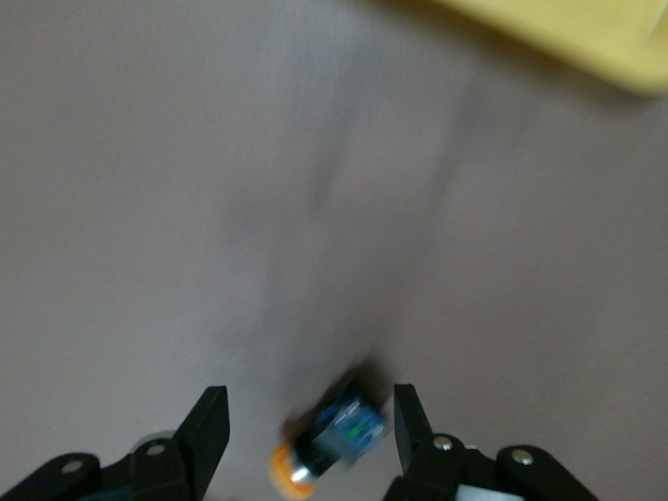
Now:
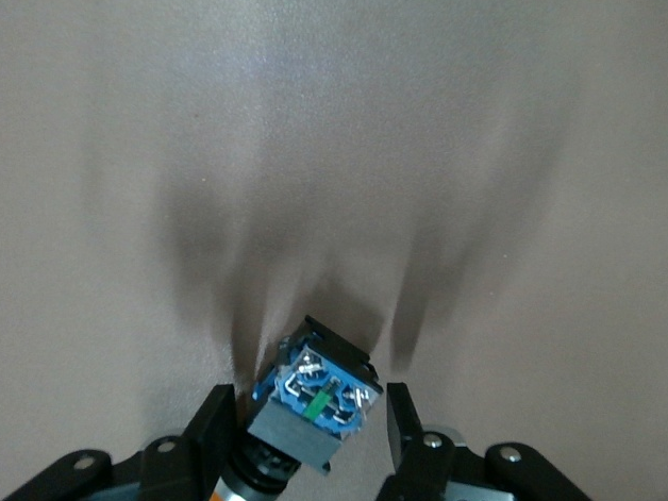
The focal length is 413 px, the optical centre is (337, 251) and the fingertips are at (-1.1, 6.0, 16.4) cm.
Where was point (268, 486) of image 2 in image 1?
[316, 472]
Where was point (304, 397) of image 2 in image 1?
[347, 428]
